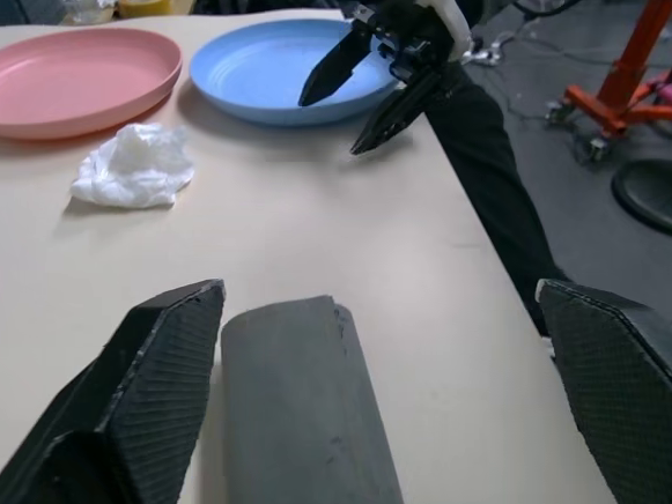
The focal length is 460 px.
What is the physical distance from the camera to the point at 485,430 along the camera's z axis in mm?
195

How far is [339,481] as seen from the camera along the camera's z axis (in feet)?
0.485

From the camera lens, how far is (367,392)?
0.182 m

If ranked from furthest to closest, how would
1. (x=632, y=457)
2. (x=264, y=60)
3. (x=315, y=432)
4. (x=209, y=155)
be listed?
(x=264, y=60)
(x=209, y=155)
(x=315, y=432)
(x=632, y=457)

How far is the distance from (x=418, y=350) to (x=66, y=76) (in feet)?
1.423

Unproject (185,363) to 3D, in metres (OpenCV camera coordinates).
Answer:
(-0.026, 0.020, 0.080)

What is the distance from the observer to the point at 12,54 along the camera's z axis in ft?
1.479

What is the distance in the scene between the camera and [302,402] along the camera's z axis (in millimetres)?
169

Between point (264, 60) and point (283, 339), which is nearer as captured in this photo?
point (283, 339)

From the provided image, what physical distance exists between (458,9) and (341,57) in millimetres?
94

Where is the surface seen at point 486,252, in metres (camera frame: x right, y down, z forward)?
(0.091, 0.000, 0.276)

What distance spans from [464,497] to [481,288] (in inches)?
4.48

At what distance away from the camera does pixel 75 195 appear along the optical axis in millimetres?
299

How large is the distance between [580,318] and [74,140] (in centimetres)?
39.6

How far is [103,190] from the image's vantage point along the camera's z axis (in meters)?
0.297

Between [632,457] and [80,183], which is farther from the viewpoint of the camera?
[80,183]

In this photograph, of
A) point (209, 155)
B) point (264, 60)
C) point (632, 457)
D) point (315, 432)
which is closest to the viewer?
point (632, 457)

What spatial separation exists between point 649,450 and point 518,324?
0.177 metres

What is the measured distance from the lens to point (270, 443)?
0.162 m

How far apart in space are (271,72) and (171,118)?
0.373 ft

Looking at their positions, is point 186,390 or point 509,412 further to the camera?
point 509,412

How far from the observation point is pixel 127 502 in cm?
6.2

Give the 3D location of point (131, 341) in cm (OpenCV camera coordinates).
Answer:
(-3.1, 1.4, 6.9)
